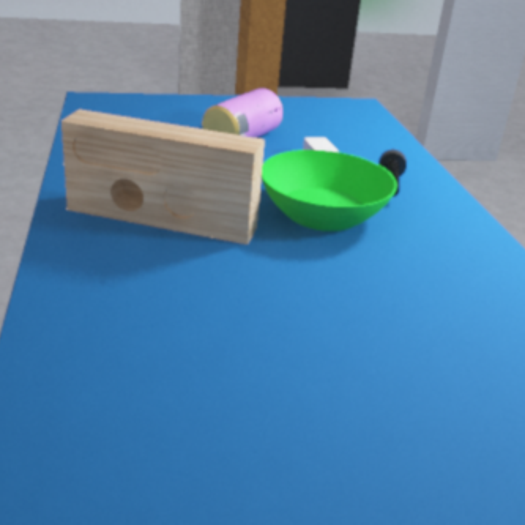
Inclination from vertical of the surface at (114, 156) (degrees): 1
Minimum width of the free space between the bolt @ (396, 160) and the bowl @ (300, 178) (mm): 18
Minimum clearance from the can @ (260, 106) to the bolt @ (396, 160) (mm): 175
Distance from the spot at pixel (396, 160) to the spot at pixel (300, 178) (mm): 147
